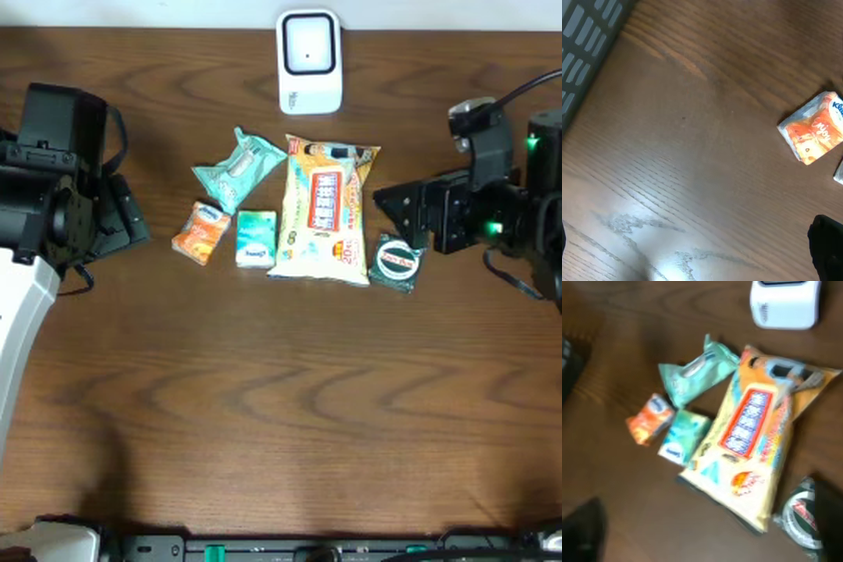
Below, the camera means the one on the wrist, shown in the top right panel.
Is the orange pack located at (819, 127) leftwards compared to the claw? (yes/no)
No

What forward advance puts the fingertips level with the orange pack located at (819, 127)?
The orange pack located at (819, 127) is 18.2 centimetres ahead.

